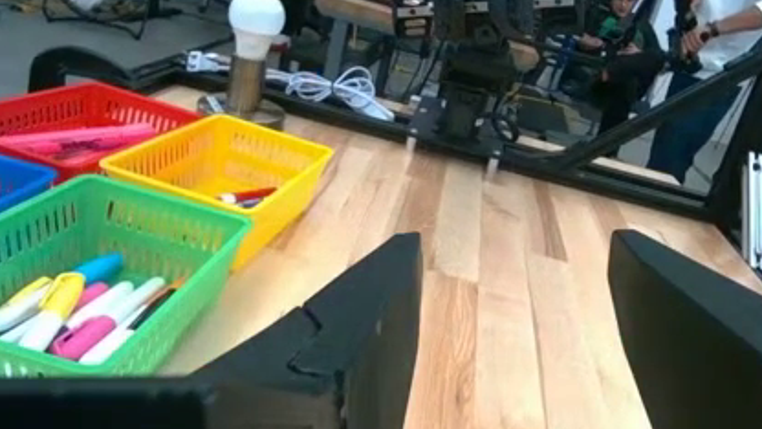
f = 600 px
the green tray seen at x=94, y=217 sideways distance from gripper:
24.5 cm to the left
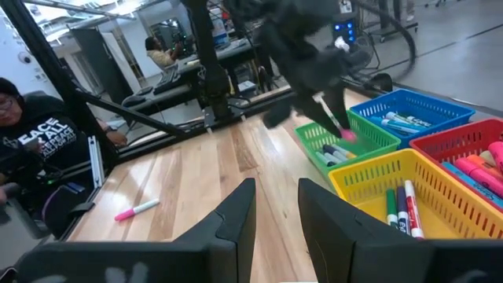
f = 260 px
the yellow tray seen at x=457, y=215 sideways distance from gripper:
20.2 cm to the right
